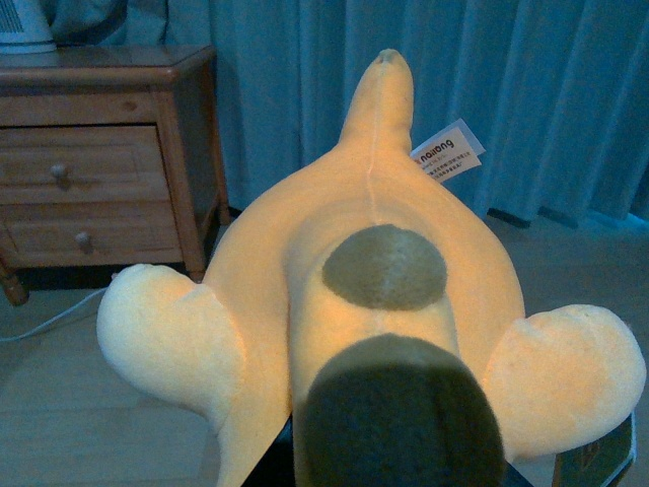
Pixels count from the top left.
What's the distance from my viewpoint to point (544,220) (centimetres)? 113.7
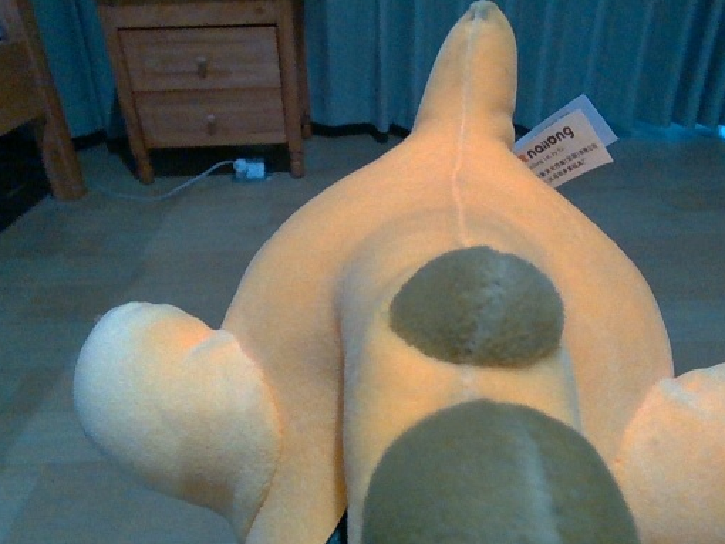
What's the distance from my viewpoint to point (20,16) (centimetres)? 133.5
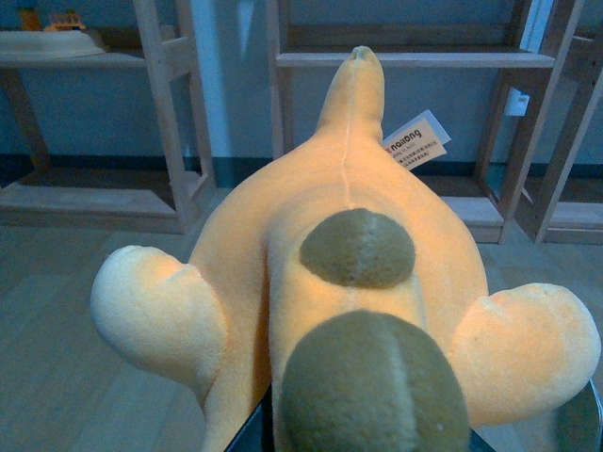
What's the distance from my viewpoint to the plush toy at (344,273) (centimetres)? 6.7
